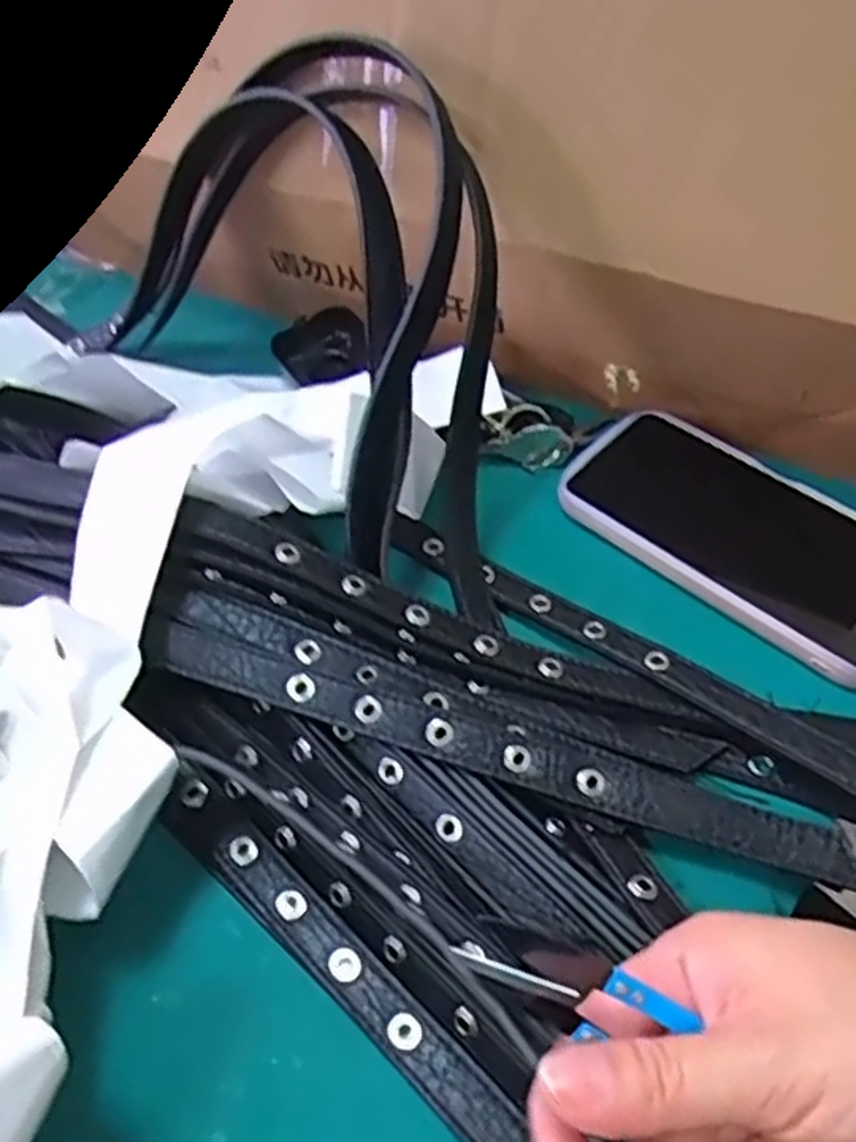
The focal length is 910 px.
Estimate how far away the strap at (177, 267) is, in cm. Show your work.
Opposite edges: (371, 37), (371, 575)
Real size ≈ 24.6 cm
Apparent size = 575 - 37 = 538 px
Distance = focal length × real size / apparent size = 910 × 24.6 / 538 = 41.6 cm
